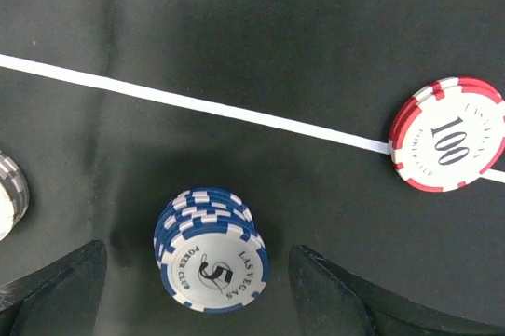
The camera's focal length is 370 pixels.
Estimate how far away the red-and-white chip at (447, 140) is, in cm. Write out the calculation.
Physical size ≈ 4.1 cm
Edge pixels: (447, 78), (447, 190)
Size in the image = 190 - 78 = 112 px
Depth = focal length · physical size / size in the image = 370 · 4.1 / 112 = 13.5 cm
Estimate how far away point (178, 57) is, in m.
0.12
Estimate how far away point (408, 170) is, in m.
0.14
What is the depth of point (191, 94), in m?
0.13
